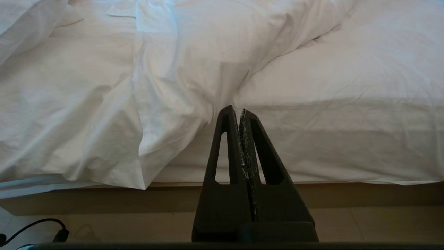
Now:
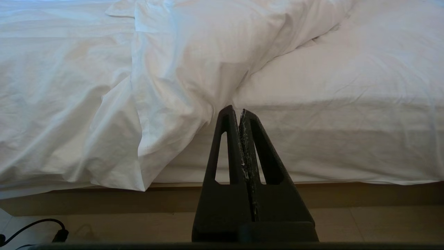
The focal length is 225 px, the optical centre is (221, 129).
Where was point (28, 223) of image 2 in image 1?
[29, 223]
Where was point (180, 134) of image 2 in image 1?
[180, 134]
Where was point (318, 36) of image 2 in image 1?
[319, 36]
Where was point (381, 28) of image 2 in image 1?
[381, 28]
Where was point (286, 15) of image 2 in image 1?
[287, 15]
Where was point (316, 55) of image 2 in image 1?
[316, 54]
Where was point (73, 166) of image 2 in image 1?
[73, 166]
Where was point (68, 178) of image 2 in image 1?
[69, 177]
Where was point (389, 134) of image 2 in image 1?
[390, 134]
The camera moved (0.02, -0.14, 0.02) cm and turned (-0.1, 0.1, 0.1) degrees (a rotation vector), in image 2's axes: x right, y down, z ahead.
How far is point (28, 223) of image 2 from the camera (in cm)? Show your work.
In image 1: (29, 223)
Lens distortion: small
Corrected for the turn = (29, 223) rotated by (0.1, -0.1, -0.1) degrees = (29, 223)
Parallax in x = 29 - 28 = 1 px, too small to triangulate
Depth ≈ 70.3 cm
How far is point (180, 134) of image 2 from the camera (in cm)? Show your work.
In image 1: (180, 134)
Lens distortion: small
Corrected for the turn = (180, 134) rotated by (0.1, -0.1, -0.1) degrees = (180, 134)
Parallax in x = 180 - 180 = 0 px, too small to triangulate
Depth ≈ 32.4 cm
